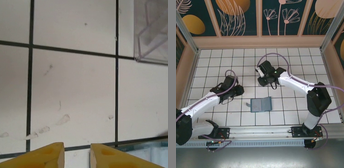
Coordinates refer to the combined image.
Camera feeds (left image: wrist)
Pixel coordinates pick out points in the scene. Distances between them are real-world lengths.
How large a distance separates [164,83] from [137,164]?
203 millimetres

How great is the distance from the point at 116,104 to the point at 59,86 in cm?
7.2

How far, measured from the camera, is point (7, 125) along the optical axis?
0.156m

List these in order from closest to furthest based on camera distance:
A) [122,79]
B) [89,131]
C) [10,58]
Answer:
[10,58], [89,131], [122,79]

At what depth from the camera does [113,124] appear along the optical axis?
0.208m

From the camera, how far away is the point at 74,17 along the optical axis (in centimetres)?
19.1

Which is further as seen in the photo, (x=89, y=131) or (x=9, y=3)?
(x=89, y=131)

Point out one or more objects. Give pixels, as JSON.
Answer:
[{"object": "clear tray", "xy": [144, 43]}]

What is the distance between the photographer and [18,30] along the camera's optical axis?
0.164m

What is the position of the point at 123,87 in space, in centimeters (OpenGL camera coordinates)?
(4.6, -0.5, -21.7)

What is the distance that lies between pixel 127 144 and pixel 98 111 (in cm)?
5.7

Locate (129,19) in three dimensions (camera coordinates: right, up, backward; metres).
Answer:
(0.056, 0.080, -0.226)

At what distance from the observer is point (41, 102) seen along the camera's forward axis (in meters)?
0.172

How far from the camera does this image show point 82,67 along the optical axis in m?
0.193

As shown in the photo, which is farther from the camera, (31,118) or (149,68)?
(149,68)

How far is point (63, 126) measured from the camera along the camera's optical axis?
0.181m

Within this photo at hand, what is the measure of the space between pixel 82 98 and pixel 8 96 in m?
0.074

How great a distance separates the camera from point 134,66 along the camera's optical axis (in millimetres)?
226
